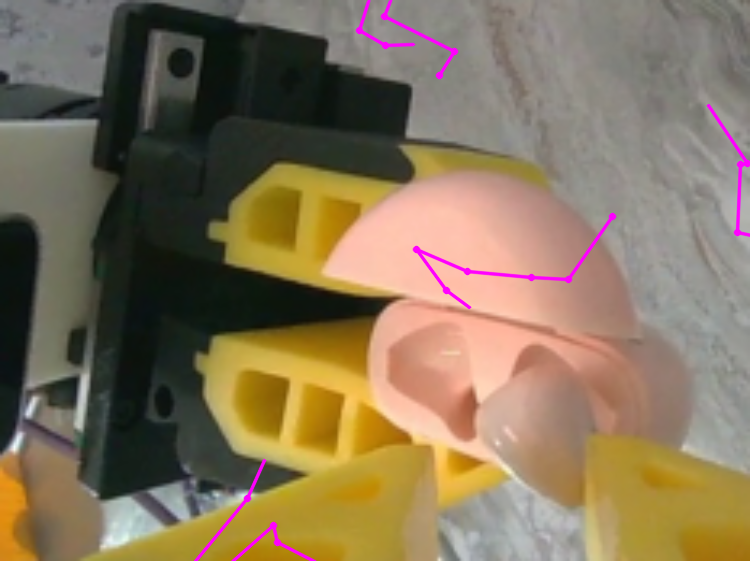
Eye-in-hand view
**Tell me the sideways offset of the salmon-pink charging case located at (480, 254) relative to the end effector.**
I'd say 4 mm to the left.

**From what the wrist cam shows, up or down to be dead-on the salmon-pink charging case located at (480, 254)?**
Shift up.

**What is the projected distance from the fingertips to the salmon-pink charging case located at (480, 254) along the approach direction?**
Approximately 18 mm.

